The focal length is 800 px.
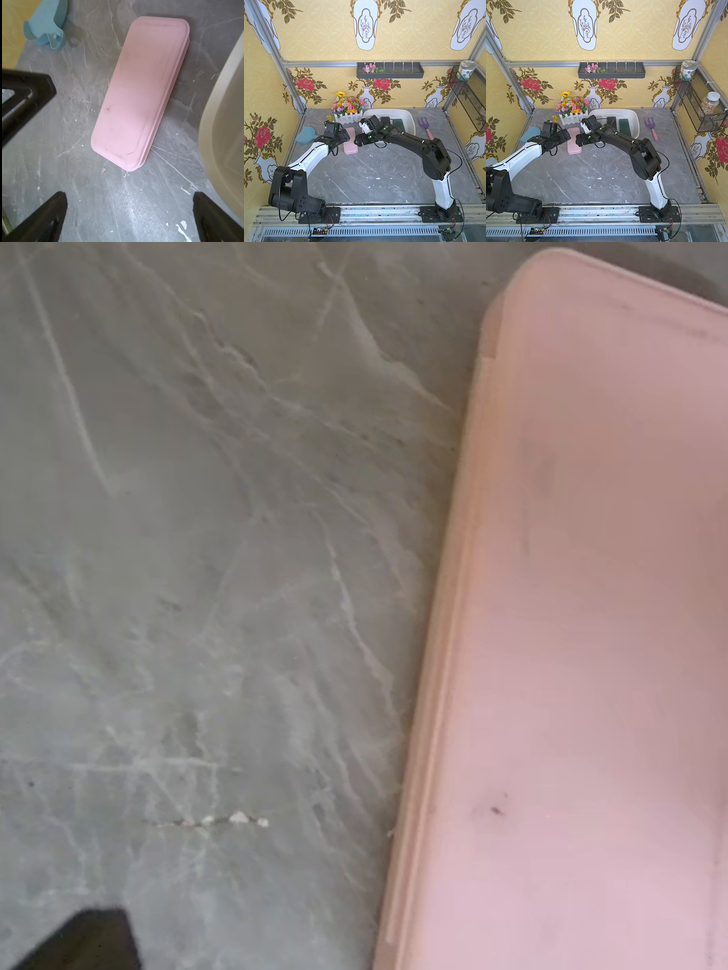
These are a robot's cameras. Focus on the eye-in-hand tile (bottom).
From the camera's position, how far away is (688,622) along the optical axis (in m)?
0.205

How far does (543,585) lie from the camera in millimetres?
198

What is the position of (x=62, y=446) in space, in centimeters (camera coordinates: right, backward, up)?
(-7.2, -21.0, 3.8)

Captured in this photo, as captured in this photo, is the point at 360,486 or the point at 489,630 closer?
the point at 489,630

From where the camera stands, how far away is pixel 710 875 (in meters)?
0.201

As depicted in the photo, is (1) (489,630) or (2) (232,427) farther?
(2) (232,427)

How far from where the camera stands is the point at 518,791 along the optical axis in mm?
194

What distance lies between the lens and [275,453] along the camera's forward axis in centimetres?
21.9

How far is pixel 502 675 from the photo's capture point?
0.195m

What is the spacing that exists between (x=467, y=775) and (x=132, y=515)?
0.337 feet

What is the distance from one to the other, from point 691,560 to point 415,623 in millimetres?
77

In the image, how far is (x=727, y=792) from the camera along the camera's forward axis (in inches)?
8.04

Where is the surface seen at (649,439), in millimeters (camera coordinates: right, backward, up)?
(79, -205, 42)

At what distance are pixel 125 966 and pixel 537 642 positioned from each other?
0.349 ft

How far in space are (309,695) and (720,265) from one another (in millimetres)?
186

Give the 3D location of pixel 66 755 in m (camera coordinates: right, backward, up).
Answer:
(-0.067, -0.207, -0.031)

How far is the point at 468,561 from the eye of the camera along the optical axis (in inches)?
7.76

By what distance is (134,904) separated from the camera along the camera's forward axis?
0.683 ft

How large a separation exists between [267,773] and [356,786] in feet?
0.075

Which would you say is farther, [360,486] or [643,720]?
[360,486]

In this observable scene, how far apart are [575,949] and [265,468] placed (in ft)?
0.448
